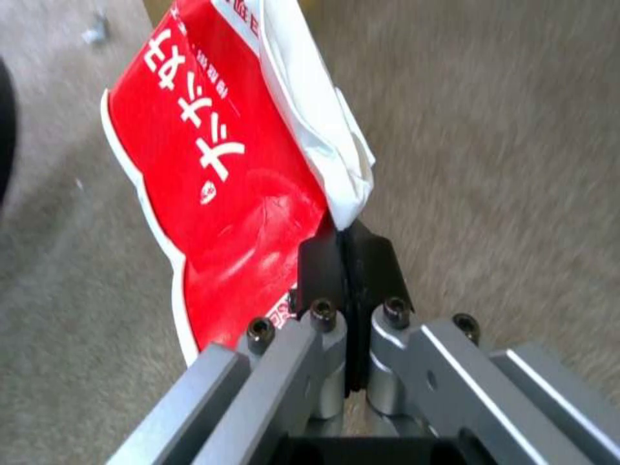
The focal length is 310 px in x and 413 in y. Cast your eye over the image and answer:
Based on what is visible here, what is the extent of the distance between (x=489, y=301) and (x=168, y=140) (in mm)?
224

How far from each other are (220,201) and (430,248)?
15.9 centimetres

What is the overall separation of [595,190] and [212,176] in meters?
0.29

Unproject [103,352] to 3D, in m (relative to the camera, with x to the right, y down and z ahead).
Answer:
(-0.150, 0.065, 0.224)

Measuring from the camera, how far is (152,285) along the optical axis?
24.0cm

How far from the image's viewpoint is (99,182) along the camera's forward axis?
27.9cm

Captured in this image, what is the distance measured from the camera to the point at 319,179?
5.07 inches

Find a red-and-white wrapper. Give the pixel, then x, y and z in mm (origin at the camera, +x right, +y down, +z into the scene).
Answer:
(220, 162), at (-47, -27, 164)

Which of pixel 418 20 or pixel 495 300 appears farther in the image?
pixel 418 20

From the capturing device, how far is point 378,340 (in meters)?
0.09

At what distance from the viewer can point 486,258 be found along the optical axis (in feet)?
0.77

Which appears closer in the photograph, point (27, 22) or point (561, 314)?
point (561, 314)

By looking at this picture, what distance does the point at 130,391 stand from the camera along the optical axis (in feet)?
0.70

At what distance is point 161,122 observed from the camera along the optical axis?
0.17m

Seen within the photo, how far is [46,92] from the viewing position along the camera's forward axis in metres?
0.33

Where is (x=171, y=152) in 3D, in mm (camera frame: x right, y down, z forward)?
(-76, -32, 169)

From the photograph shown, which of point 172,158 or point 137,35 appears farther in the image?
point 137,35

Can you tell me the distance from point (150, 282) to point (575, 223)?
330mm
